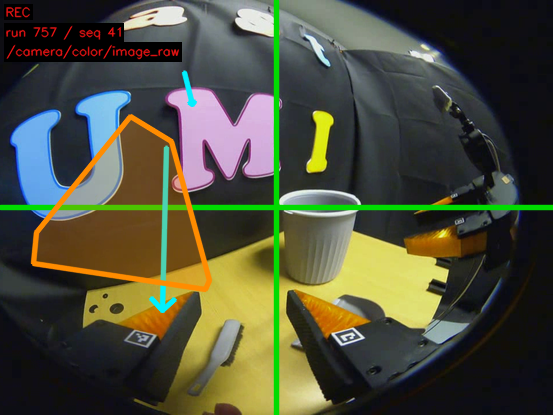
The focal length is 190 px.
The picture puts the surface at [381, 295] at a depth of 35.2 cm.
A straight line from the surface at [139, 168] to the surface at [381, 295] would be 63.3 cm long.
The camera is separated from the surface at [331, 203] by 47.3 cm.
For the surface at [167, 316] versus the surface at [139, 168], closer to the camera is the surface at [167, 316].
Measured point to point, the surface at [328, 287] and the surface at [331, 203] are 24.2 cm apart.
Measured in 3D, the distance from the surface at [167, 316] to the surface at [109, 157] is 33.5 cm.
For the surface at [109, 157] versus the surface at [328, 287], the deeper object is the surface at [328, 287].
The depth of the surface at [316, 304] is 11.2 cm.
